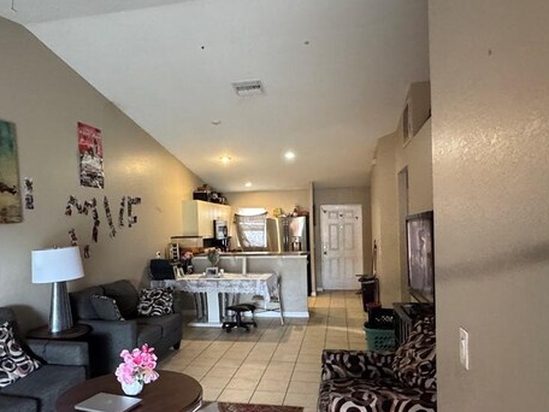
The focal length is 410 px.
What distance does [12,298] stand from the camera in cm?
331

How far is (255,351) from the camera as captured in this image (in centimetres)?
470

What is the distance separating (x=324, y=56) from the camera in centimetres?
408

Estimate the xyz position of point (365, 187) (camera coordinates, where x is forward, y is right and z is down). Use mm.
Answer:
(8967, 1901, -373)

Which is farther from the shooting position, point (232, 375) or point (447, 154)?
point (232, 375)

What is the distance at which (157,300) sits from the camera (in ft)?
15.5

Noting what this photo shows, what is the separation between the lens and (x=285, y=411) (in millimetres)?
3104

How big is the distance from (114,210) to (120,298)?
1130 millimetres

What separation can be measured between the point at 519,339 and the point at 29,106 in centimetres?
413

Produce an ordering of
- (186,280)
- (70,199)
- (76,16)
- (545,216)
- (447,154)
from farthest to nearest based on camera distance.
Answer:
(186,280) → (70,199) → (76,16) → (447,154) → (545,216)

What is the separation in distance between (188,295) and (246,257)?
1180 mm

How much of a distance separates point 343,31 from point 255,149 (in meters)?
2.99

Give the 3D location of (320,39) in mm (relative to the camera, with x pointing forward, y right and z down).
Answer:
(3831, 399, -1482)

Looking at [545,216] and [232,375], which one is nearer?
[545,216]

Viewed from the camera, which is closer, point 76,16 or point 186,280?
point 76,16

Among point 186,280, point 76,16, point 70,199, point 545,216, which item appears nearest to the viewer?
point 545,216

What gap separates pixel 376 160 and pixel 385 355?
14.0ft

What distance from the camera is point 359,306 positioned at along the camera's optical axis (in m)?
7.26

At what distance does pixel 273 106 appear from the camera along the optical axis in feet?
16.7

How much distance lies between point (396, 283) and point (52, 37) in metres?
5.20

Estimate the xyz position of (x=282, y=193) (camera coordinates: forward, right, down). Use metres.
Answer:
(9.24, 0.15, -0.26)

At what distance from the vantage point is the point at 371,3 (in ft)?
11.1

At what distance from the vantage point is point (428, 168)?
3.85m
